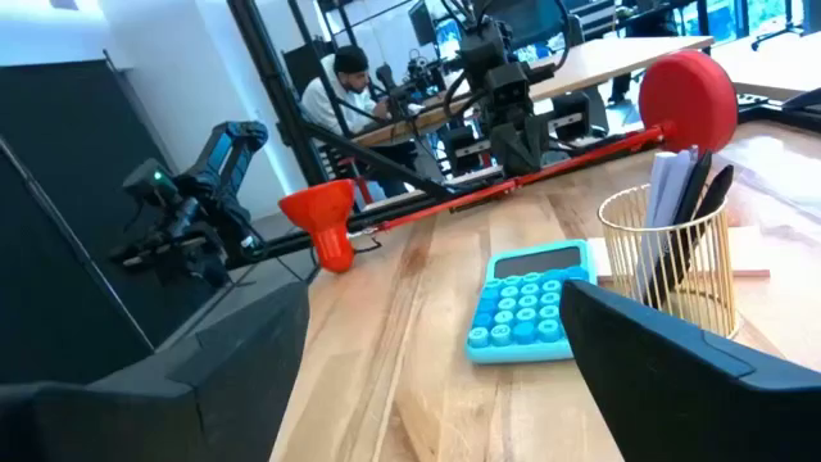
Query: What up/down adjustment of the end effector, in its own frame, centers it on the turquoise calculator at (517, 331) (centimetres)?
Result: 14.3 centimetres down
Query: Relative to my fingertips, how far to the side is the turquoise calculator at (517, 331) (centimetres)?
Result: 7.7 centimetres right
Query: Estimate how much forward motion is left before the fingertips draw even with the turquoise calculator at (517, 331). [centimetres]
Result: 19.7 centimetres
